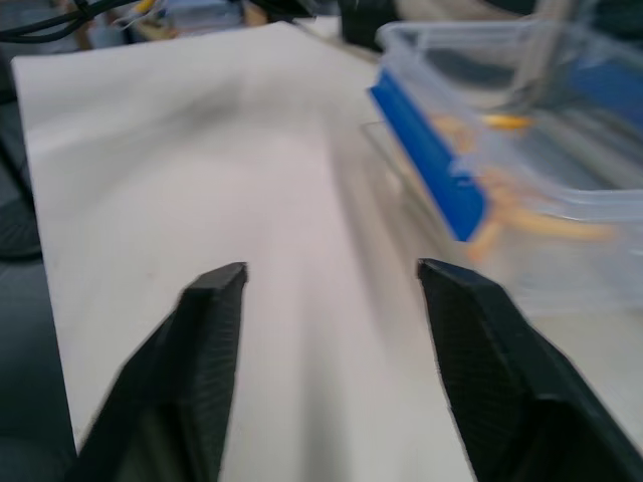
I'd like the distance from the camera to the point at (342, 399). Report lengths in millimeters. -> 174 millimeters
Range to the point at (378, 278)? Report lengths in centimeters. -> 23.1 centimeters
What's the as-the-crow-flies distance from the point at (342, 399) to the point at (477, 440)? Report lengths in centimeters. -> 11.2 centimeters
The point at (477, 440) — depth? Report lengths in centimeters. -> 6.9 centimeters
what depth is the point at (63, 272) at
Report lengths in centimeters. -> 23.6 centimeters
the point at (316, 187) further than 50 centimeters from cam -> no
